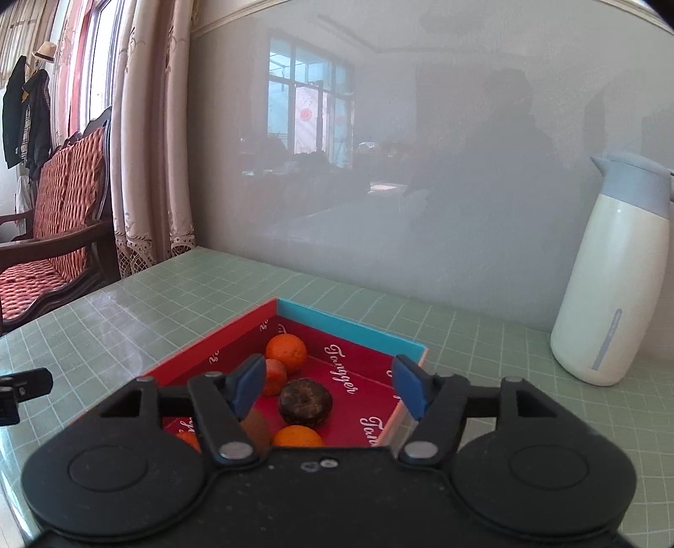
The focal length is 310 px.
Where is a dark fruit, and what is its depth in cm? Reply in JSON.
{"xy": [306, 401], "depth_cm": 21.9}
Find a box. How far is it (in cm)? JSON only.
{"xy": [349, 326], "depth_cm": 27.6}
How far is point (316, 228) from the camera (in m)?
0.500
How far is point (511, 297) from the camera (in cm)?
38.0
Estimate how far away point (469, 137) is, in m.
0.341
